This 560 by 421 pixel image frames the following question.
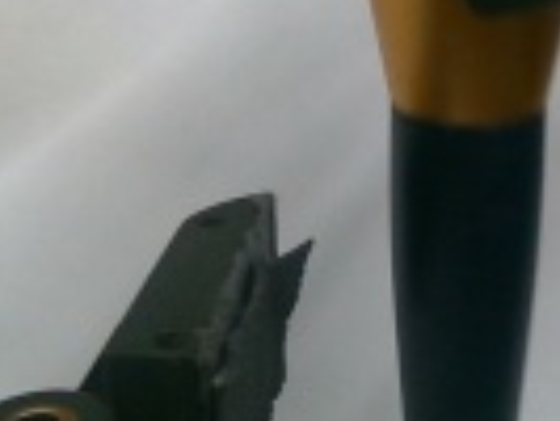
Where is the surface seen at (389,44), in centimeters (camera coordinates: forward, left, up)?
(8.3, -1.0, 1.5)

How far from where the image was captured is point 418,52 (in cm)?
8.1

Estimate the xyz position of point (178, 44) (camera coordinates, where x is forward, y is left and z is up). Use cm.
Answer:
(27.4, 2.9, 4.9)

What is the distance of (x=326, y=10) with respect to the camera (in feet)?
0.94

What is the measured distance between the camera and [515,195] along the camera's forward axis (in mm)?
86

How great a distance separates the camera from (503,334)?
0.09 meters

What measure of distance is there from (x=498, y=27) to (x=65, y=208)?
0.552 ft

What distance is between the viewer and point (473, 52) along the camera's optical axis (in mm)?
79

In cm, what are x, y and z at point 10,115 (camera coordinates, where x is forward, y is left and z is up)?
(25.2, 7.1, 2.5)

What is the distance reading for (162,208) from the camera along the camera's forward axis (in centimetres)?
23.0

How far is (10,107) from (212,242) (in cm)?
17.6

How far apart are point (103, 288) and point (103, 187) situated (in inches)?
1.25

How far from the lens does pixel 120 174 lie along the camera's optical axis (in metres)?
0.24

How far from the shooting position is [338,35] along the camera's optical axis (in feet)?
0.91

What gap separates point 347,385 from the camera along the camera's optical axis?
195mm

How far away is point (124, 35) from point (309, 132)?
0.221 feet
